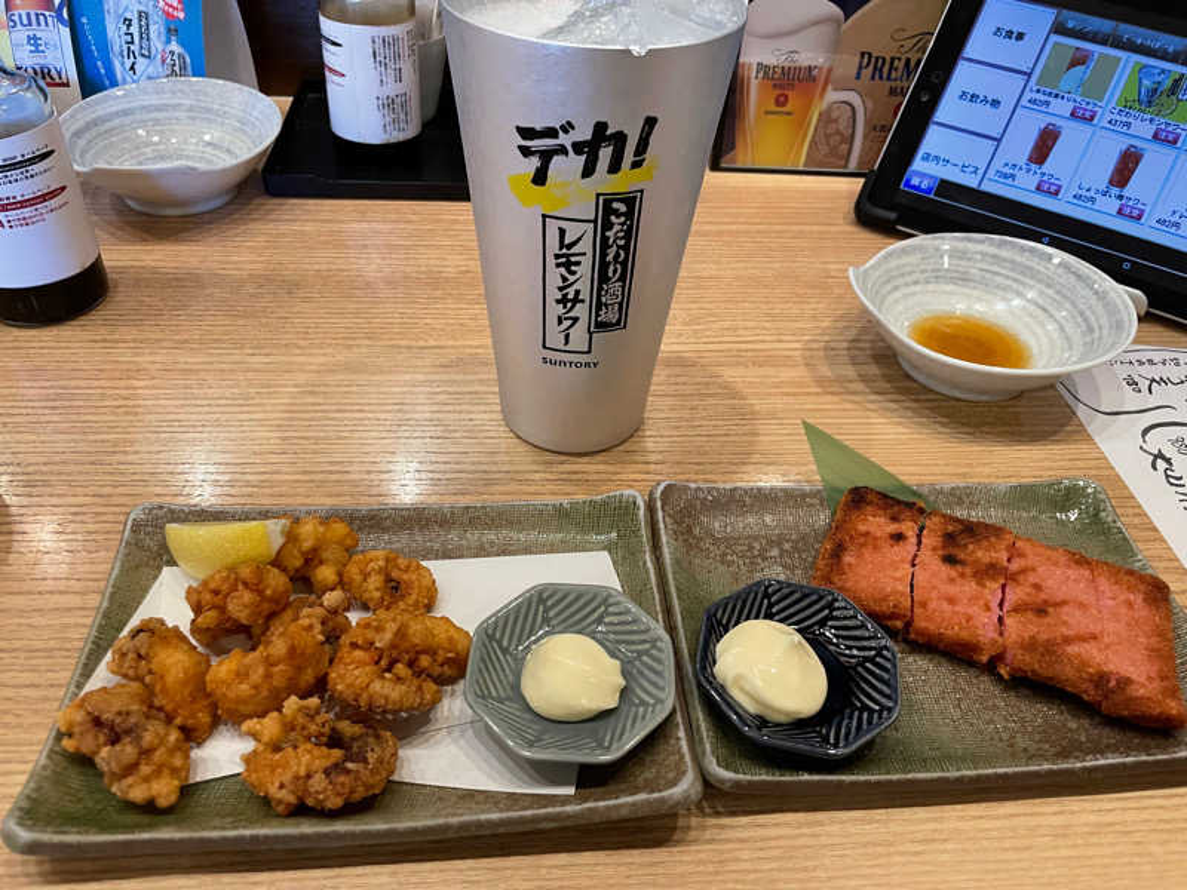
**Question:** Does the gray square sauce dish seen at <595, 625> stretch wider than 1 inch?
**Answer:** yes

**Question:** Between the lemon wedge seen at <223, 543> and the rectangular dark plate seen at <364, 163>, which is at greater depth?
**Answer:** I think the rectangular dark plate.

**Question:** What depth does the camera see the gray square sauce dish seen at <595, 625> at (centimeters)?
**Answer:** 42.9 centimeters.

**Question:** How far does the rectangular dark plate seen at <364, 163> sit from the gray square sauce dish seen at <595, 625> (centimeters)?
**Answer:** ~35.2 centimeters

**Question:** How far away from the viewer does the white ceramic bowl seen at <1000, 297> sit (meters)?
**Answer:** The depth is 0.592 meters.

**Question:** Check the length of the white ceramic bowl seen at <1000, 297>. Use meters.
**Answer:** Best guess, 0.134 meters.

